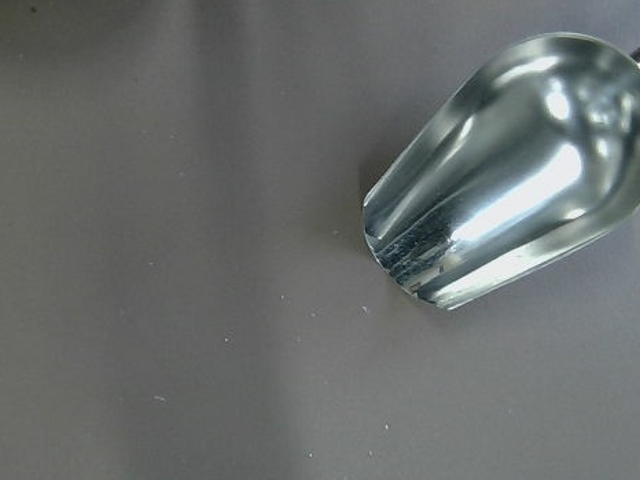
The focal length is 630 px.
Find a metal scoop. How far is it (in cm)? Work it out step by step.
Location: (514, 169)
Endpoints: (540, 36), (629, 214)
Apparent size = sqrt((629 - 540)^2 + (214 - 36)^2) = 199 px
Real size ≈ 9.3 cm
Depth = focal length * real size / apparent size = 630 * 9.3 / 199 = 29.4 cm
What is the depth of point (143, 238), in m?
0.334
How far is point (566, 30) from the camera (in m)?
0.328
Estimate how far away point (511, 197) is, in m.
0.306
